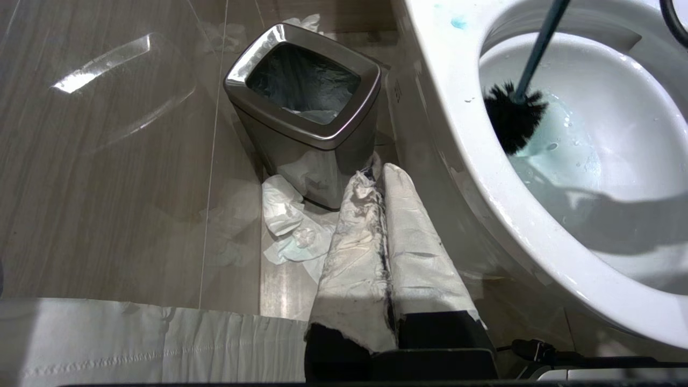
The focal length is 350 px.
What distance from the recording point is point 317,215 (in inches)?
31.41

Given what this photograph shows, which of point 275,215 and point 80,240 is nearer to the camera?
point 80,240

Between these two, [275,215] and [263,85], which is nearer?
[263,85]

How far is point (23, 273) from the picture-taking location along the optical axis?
0.779ft

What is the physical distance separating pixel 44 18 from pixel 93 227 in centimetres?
16.5

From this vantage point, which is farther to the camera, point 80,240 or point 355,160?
point 355,160

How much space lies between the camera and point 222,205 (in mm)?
584

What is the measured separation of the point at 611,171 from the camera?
516 millimetres

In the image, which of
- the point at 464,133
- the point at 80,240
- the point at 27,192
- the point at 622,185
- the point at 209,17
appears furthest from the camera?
the point at 209,17

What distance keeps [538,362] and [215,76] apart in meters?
0.66

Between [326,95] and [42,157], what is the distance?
51.0 centimetres

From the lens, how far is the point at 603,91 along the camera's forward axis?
1.758 ft

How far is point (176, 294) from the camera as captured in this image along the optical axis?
16.50 inches

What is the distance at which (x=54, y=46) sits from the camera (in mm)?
275

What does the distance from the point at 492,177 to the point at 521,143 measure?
28.0cm

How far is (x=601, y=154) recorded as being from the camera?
53.5 centimetres

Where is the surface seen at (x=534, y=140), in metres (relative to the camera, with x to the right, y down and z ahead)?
(0.325, -0.092, 0.602)

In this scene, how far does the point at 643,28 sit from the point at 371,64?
0.37 meters

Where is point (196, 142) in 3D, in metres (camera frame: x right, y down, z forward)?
(-0.209, -0.074, 0.502)

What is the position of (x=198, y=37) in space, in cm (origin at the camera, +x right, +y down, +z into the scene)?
(-22.0, -23.7, 53.5)

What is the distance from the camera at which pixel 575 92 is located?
562mm

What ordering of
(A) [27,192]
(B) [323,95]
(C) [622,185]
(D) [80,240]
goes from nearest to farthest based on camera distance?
1. (A) [27,192]
2. (D) [80,240]
3. (C) [622,185]
4. (B) [323,95]

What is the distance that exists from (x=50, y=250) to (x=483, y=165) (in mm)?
381
